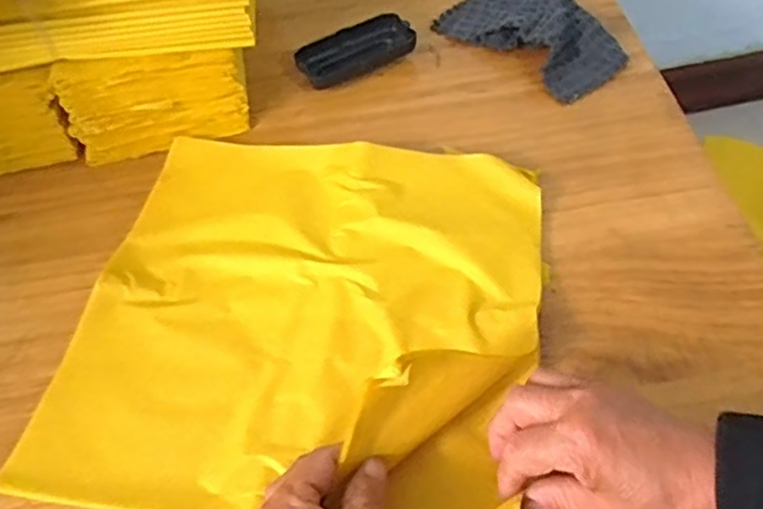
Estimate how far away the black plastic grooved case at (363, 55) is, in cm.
64.2
